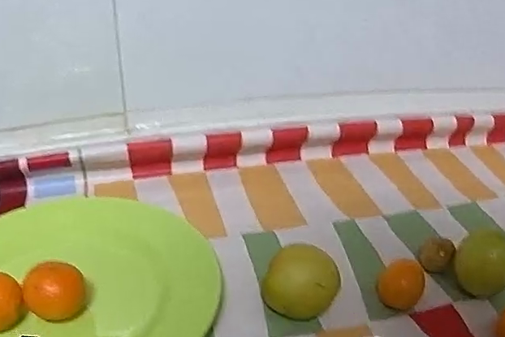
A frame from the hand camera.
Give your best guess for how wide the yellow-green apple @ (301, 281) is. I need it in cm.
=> 4.8 centimetres or so.
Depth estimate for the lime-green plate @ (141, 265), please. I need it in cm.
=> 36.1 centimetres.
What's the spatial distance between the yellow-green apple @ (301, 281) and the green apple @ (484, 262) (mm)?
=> About 134 millimetres, straight-line.
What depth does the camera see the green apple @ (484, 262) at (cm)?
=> 30.3 centimetres, roughly.
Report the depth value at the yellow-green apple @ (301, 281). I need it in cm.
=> Its depth is about 29.8 centimetres.
